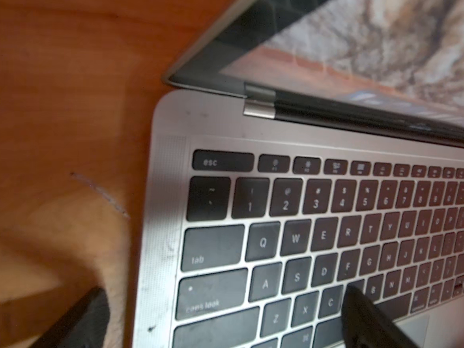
How far do the fingertips need to slide left or right to match up with the laptop in mm?
51 right

How much approach distance remains between the fingertips and the laptop in mm? Number only.
56

Which direction along the image's vertical axis must the gripper shift to point at the laptop?
up

